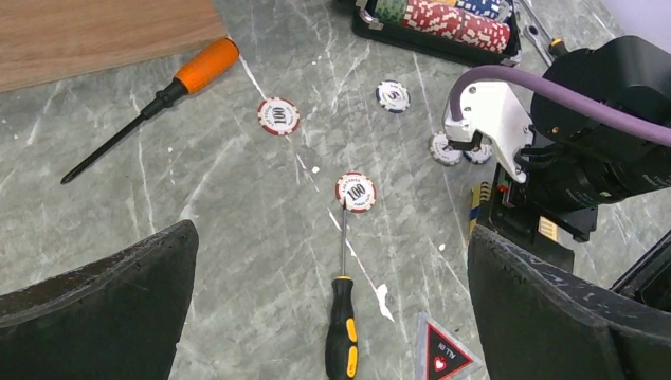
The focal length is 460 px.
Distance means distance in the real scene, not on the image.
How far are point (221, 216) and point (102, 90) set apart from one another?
5.85 inches

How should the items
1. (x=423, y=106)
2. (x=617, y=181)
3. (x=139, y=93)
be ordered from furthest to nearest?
(x=423, y=106) → (x=139, y=93) → (x=617, y=181)

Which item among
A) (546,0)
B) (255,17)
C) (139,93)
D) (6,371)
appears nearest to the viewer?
(6,371)

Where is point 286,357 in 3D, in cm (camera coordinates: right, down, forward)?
(-3.8, 13.0, 36.0)

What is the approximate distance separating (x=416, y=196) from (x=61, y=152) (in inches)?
12.25

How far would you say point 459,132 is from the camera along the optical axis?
33.7 centimetres

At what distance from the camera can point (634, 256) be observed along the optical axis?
52.2 centimetres

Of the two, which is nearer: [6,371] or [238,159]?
[6,371]

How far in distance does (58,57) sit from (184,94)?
0.336 feet

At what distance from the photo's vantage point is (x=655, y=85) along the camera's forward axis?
0.228 metres

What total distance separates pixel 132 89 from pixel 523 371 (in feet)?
1.285

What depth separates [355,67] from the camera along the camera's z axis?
48.9 cm

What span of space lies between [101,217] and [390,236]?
243mm

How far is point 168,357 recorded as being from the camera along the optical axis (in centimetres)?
12.9

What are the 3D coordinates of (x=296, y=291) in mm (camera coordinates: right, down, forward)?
(-32, 84, 382)

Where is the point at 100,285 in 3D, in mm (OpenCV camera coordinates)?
(-47, 19, 94)

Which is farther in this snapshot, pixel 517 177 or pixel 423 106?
pixel 423 106

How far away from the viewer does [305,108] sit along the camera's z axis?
0.450m

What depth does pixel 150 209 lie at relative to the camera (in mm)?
368

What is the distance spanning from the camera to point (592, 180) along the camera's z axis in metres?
0.314

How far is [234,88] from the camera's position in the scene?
1.417 ft

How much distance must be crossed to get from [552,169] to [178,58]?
338mm

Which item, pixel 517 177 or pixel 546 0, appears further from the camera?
pixel 546 0
